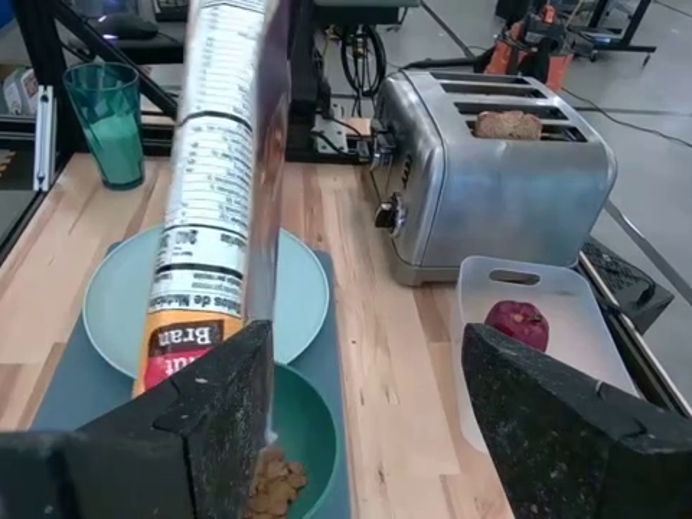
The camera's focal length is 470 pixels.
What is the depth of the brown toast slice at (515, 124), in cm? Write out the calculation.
True size ~ 7.7 cm
Opposite edges: (476, 124), (541, 124)
Size in pixels = 541 - 476 = 65 px
Distance from the camera = focal length * true size / size in pixels = 470 * 7.7 / 65 = 55.7 cm
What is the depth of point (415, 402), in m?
0.473
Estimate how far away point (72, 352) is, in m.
0.475
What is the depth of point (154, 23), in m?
1.040
